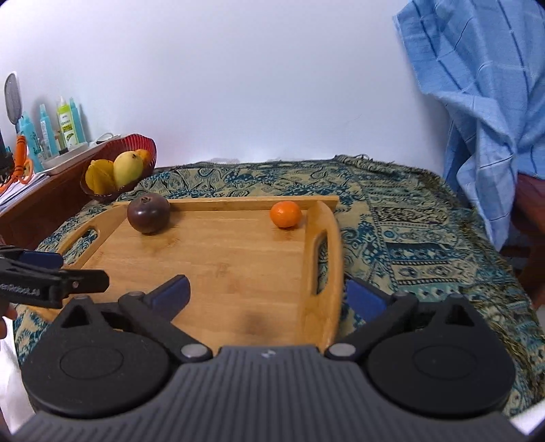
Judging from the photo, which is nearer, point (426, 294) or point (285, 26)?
point (426, 294)

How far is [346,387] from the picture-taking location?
0.043 m

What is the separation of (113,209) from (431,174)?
0.623 meters

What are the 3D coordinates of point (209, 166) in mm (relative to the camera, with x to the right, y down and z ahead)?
(-160, -132, 637)

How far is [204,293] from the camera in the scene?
23.6 cm

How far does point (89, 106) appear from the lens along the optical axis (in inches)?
27.31

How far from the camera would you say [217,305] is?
222 mm

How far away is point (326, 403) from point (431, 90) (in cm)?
60.6

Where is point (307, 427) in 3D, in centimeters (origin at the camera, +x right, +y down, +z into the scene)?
(0.6, 3.8, 3.3)

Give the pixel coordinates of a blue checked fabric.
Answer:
[477,85]

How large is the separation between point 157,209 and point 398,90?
0.605 m

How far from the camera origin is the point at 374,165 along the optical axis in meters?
0.492

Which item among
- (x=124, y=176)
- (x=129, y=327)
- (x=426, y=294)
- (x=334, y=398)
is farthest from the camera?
(x=124, y=176)

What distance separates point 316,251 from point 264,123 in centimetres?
48.2

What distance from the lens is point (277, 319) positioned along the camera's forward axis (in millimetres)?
203

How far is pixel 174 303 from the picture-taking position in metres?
0.107

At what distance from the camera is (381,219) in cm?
32.4

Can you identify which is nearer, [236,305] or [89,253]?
[236,305]
